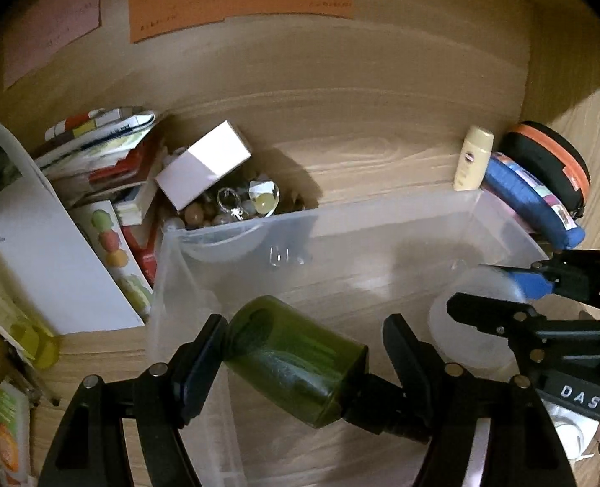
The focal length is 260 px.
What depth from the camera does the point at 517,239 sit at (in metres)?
0.15

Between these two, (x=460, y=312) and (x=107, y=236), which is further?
(x=107, y=236)

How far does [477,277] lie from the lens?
0.13 metres

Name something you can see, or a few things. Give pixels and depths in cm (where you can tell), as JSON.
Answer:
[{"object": "green bottle", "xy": [296, 368], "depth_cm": 8.2}, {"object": "white box", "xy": [203, 168], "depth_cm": 17.5}, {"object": "clear plastic bin", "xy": [390, 215]}]

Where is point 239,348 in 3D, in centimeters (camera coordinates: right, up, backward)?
(-2.4, -4.1, -9.3)

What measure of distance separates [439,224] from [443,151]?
0.562 ft

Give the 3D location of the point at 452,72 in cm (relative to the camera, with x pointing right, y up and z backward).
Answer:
(18.4, 21.2, -22.2)

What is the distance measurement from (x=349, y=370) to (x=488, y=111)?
1.297 ft

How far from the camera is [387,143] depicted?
0.912ft

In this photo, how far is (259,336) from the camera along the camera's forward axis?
0.304ft

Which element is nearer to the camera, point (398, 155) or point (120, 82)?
point (120, 82)

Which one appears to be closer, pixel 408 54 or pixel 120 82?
pixel 120 82

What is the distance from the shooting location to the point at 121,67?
0.491 ft

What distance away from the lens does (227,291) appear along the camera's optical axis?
0.646 feet

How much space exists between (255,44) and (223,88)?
0.170 ft

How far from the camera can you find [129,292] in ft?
0.56

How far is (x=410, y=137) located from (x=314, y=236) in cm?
20.4

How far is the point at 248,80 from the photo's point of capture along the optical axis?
0.20 metres
